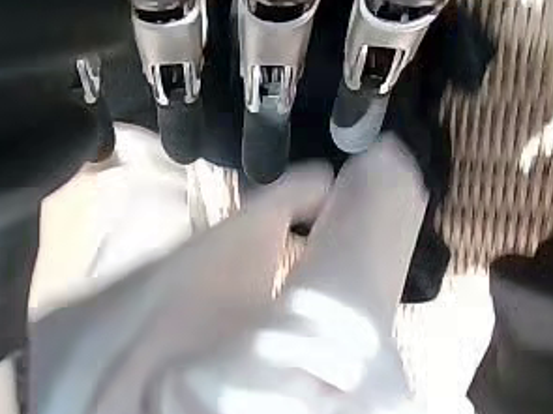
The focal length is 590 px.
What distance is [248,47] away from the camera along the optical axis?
0.149 meters

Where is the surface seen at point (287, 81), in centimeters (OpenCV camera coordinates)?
(0.2, -3.2, 16.3)

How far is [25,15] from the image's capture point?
0.177ft

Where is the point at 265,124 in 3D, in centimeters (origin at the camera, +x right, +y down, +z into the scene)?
(-0.4, -2.4, 18.1)

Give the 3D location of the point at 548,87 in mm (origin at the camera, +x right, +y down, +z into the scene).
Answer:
(114, -49, 286)

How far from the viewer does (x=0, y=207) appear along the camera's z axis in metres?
0.059

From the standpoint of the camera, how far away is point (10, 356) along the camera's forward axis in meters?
0.072

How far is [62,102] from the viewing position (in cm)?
6.5

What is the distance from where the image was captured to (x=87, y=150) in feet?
0.226

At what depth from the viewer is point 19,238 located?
2.60 inches

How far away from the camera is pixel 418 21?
0.131 meters

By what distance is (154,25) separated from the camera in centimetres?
13.5
